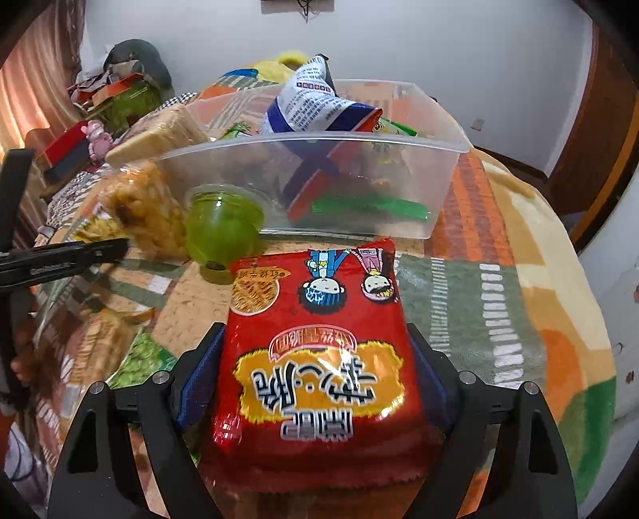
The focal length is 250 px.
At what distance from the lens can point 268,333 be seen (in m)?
0.089

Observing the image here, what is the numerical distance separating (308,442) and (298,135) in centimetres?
12.7

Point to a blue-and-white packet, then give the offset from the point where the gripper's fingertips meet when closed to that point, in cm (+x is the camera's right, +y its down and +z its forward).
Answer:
(315,104), offset (0.0, -12.1, -1.9)

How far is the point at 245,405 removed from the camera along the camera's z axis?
0.238ft

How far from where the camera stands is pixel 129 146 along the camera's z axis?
11.9 cm

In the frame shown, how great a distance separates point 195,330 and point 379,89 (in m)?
0.689

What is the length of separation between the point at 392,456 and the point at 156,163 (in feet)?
0.613

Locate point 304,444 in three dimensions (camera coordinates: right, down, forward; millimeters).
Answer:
(-3, 56, 63)

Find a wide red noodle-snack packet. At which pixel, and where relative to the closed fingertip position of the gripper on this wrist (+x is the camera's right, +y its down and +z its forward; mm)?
(319, 339), offset (1, -10, -44)

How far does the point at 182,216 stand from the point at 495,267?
8.19 inches

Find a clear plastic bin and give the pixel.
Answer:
[359, 151]

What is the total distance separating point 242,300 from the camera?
101 mm

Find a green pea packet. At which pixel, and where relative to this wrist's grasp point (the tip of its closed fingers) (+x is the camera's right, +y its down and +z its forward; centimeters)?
(139,359), offset (-8.6, 1.0, -3.6)

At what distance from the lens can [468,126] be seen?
4.155ft

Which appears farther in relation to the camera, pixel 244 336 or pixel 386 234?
pixel 386 234

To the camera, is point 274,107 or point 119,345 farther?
point 274,107

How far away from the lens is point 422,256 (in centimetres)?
14.3

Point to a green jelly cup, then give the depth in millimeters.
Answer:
[222,231], 128 millimeters

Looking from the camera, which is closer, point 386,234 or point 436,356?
point 436,356

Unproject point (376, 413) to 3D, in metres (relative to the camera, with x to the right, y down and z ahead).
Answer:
(0.020, 0.047, 0.067)

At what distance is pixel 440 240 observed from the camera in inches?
5.86

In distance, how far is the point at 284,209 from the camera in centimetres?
15.2
